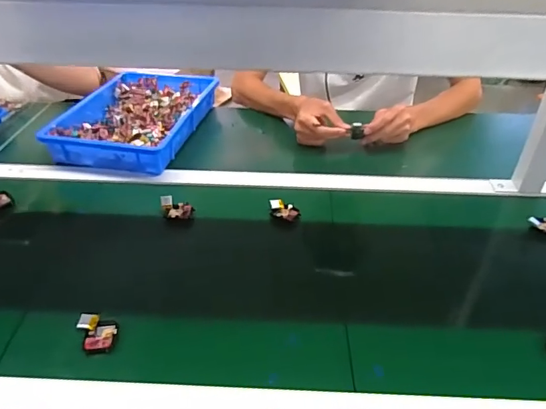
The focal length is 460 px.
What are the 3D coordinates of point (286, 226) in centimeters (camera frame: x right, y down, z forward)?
(2.1, 3.6, 74.3)

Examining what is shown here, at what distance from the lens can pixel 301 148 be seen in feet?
3.153

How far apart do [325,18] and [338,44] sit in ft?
0.060

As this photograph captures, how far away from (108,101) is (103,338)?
2.058 feet

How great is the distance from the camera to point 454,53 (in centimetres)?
28.8

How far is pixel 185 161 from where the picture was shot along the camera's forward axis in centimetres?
87.7

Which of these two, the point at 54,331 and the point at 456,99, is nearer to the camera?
the point at 54,331

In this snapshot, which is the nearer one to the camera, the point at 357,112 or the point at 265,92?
the point at 265,92

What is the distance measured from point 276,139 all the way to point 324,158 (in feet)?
0.356

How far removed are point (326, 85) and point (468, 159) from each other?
0.379 m

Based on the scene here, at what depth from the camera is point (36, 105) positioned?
1067mm

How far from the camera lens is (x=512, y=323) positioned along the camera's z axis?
0.937m

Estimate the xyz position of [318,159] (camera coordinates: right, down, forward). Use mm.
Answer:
(95, -95, 961)

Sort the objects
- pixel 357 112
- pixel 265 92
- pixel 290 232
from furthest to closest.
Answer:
pixel 357 112
pixel 265 92
pixel 290 232

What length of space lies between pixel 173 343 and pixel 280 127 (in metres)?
0.574

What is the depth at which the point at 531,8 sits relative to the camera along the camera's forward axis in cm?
27.5

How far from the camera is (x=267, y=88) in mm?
993

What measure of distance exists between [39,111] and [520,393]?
1056 millimetres

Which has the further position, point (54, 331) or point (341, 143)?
point (341, 143)

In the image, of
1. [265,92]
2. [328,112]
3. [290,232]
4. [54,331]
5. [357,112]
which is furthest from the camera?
[357,112]

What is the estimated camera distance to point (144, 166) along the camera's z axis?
2.719 feet

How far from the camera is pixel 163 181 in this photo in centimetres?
82.1

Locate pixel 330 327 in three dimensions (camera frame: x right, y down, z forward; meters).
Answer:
(0.073, 0.155, 0.578)
